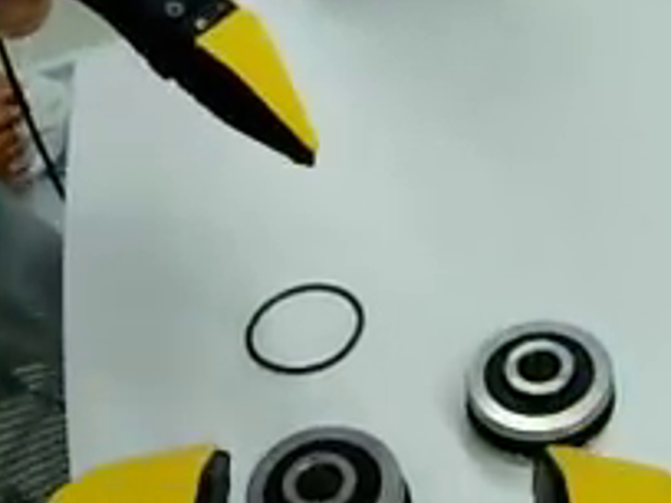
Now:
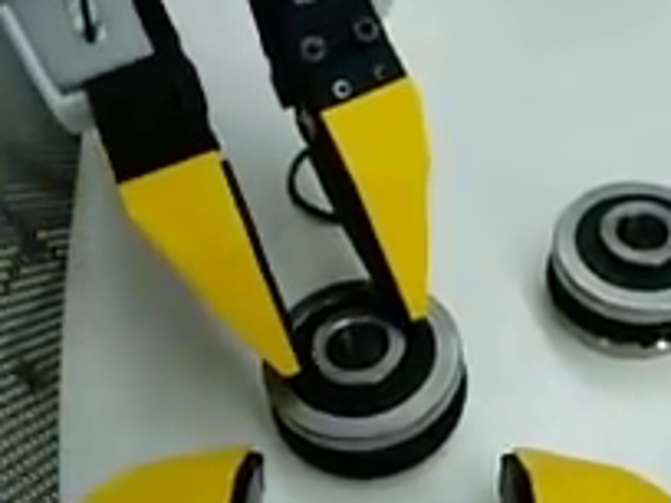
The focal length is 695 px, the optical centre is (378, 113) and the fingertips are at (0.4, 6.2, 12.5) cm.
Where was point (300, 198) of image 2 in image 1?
[259, 355]
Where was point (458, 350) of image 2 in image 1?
[400, 475]
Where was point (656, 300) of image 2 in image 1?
[556, 421]
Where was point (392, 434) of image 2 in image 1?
out of view
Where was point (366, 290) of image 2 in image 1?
[321, 435]
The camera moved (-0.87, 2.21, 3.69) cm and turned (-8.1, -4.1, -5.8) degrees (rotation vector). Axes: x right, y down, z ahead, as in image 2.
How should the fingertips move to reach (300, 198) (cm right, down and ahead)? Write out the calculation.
Match in image 1: (259, 355)
Lens distortion: too large to triangulate
Estimated depth ≈ 20.3 cm
Right of the camera = (x - centre x) × depth / focal length = (300 - 378) × 20.3 / 695 = -2.3 cm
Down from the camera = (y - centre y) × depth / focal length = (198 - 113) × 20.3 / 695 = 2.5 cm
Offset = (right, down, depth) - fingertips = (-2.3, 2.5, 20.3) - (0.4, 6.2, 12.5) = (-2.7, -3.7, 7.8) cm
Is that point where the fingertips would close? no
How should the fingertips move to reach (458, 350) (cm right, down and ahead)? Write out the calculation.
Match in image 1: (400, 475)
Lens distortion: too large to triangulate
Estimated depth ≈ 13.8 cm
Right of the camera ≈ 1.7 cm
Down from the camera ≈ 4.9 cm
Offset = (right, down, depth) - fingertips = (1.7, 4.9, 13.8) - (0.4, 6.2, 12.5) = (1.3, -1.3, 1.3) cm
Is that point where the fingertips would close? maybe
